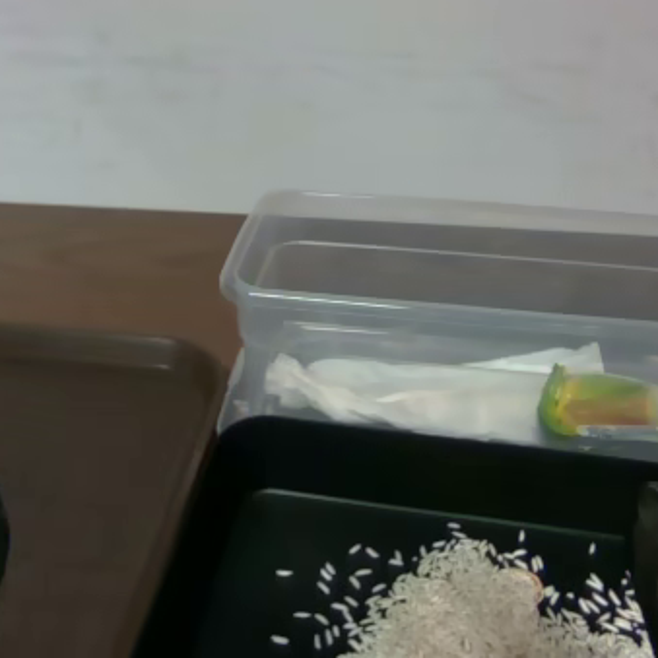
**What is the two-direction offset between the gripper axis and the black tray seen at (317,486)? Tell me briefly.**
You'd move 0.1 inches right and 5.5 inches down.

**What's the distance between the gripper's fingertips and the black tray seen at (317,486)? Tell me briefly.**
Close to 8.9 inches.

